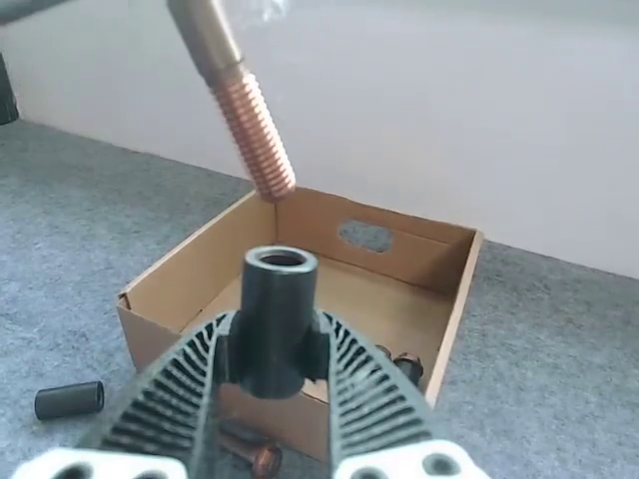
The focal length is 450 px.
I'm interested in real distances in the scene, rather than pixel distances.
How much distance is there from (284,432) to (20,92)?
697 millimetres

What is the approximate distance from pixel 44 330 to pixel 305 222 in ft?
0.74

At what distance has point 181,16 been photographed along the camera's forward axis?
8.4 cm

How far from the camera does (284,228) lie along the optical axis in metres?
0.44

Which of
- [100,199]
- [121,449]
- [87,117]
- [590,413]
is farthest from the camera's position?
[87,117]

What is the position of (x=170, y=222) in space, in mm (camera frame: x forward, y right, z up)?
(479, -166, 18)

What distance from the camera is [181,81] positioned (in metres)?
0.54

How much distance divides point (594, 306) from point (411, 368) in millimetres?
203

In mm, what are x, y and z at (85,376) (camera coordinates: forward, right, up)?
(304, -162, -92)

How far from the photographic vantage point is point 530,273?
0.42m

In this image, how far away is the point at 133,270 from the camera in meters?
0.40

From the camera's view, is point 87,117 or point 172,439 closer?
point 172,439

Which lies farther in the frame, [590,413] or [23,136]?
[23,136]

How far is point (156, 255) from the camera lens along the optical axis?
424 mm

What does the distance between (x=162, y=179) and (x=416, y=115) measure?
323mm

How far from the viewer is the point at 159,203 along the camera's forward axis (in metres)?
0.51

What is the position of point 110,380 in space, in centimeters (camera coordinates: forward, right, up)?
(30.2, -14.4, -9.5)

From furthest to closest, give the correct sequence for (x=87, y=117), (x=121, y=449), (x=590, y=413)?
(x=87, y=117) → (x=590, y=413) → (x=121, y=449)

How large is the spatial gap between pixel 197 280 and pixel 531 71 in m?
0.31

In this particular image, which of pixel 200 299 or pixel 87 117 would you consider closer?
pixel 200 299

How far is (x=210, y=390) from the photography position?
0.302ft

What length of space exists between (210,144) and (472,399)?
1.397 feet

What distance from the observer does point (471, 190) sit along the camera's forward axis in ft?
1.46
